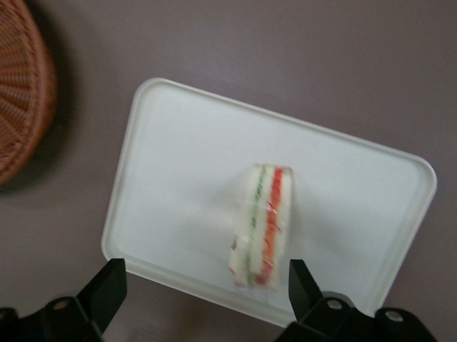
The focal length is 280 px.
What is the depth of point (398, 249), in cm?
34.3
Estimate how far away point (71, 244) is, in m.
0.402
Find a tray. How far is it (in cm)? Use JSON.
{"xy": [172, 172], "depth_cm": 36.6}
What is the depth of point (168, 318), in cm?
40.1
